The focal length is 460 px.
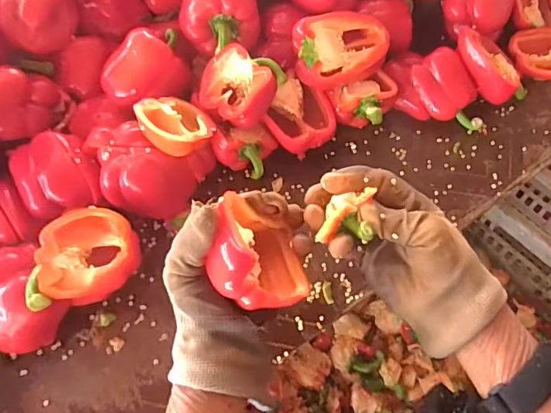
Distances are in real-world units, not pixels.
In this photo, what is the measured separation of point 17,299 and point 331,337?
1.161 feet

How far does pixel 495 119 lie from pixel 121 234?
445 mm

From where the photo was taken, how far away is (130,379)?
0.498 meters

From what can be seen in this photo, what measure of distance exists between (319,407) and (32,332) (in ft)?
1.112

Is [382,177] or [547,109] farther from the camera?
[547,109]

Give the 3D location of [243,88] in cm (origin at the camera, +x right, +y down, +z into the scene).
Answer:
(-3.2, -13.1, 50.2)

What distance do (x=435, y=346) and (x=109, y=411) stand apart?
32.9cm

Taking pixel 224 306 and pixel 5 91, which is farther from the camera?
pixel 5 91

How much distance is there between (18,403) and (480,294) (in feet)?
1.504

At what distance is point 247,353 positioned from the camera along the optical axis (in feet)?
1.120

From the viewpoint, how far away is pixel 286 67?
21.90 inches

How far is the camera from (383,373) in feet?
1.869

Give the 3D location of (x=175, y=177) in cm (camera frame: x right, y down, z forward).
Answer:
(-10.2, -3.4, 50.7)

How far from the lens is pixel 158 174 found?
494 millimetres

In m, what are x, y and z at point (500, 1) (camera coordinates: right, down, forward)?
(0.285, -0.260, 0.519)

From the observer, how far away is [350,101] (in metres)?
0.520

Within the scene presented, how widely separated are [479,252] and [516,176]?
202mm

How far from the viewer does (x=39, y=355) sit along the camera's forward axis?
20.73 inches

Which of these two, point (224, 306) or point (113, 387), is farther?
point (113, 387)

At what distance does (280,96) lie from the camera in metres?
0.535

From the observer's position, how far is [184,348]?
0.343 metres
